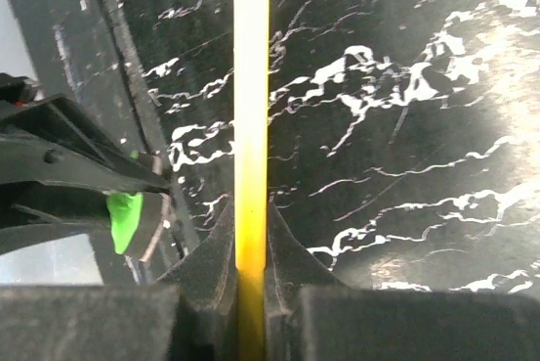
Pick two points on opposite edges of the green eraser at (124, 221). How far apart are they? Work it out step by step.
True span ≈ 3.2 cm
Edge pixels: (124, 194), (124, 251)
Apparent span = 251 - 194 = 57 px
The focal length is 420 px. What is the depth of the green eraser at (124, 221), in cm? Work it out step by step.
Depth = focal length × true span / apparent span = 420 × 3.2 / 57 = 23.6 cm
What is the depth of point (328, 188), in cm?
35.7
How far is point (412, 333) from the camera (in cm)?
3.2
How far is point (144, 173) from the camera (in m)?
0.242
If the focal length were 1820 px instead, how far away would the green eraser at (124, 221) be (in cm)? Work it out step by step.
Depth = focal length × true span / apparent span = 1820 × 3.2 / 57 = 102.2 cm
